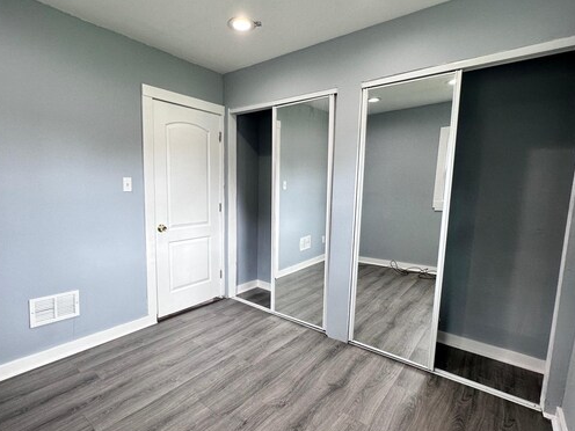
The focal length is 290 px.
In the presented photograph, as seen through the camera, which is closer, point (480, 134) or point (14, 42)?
point (14, 42)

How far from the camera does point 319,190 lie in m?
3.61

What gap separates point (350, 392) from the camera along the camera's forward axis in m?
1.91

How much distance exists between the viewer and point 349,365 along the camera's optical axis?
2203 millimetres

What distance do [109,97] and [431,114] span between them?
287cm

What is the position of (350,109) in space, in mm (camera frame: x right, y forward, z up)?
(481, 2384, 840)

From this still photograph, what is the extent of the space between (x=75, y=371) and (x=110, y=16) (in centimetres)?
256

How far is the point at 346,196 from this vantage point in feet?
7.99

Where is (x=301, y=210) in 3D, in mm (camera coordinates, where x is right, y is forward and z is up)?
(151, 3686, 60)

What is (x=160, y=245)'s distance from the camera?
8.73 feet

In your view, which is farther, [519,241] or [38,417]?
[519,241]

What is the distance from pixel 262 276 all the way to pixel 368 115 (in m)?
2.36

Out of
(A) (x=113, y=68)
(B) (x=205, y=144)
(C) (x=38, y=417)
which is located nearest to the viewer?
(C) (x=38, y=417)

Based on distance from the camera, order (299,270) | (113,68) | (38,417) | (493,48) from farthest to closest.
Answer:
(299,270), (113,68), (493,48), (38,417)

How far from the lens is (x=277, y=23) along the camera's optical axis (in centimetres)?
220

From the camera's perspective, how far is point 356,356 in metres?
2.33

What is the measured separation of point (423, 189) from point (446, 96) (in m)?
0.97

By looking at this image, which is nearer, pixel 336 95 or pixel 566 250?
pixel 566 250

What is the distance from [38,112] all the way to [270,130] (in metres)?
2.27

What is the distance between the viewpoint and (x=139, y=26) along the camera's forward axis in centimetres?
216

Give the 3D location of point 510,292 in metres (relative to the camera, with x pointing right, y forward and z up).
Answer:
(1.66, 2.35, -0.59)

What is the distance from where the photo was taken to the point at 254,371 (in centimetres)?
205

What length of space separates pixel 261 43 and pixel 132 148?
1424 mm
